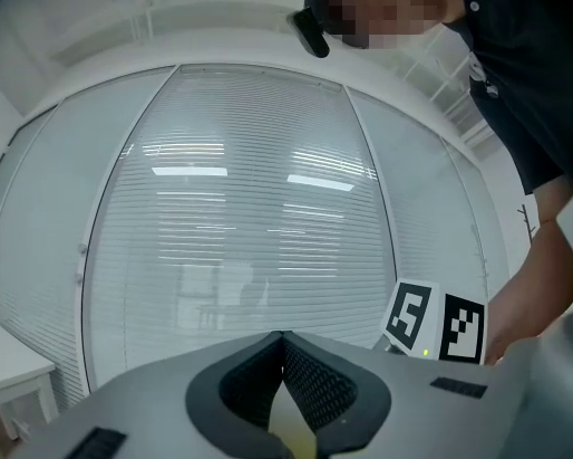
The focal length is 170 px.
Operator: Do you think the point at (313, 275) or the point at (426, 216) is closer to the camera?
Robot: The point at (313, 275).
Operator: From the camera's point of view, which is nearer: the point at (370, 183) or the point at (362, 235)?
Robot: The point at (362, 235).
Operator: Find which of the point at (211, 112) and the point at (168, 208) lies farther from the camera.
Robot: The point at (211, 112).
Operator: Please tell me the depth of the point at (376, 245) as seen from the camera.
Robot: 57.5 centimetres.
